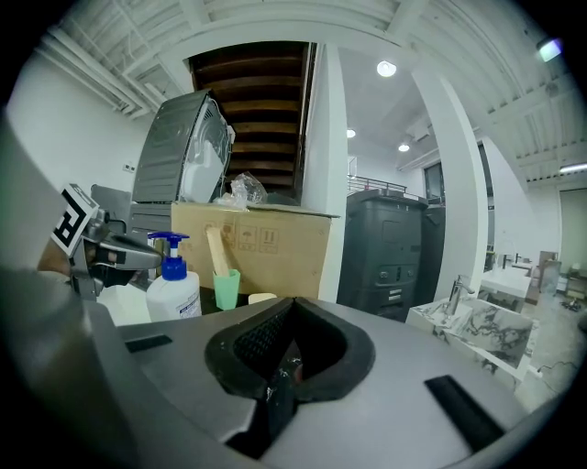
> From this vantage point, how far off is the spot at pixel [205, 159] (centimeters)?
79.9
> Is the gap between the camera and the spot at pixel [182, 223] smaller than 80 cm?
yes
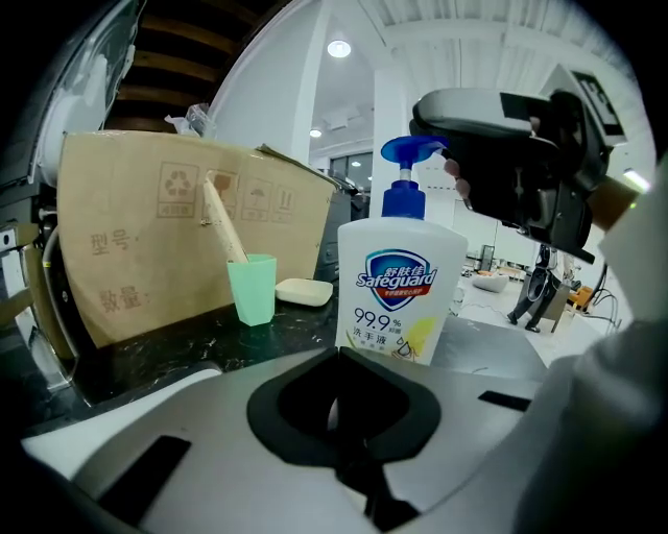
> From this vantage point, how far off is the spot at pixel [360, 330] (centimeters)?
10.9
> Is the gap between the camera and the spot at pixel [282, 258] smaller than 20 cm?
no
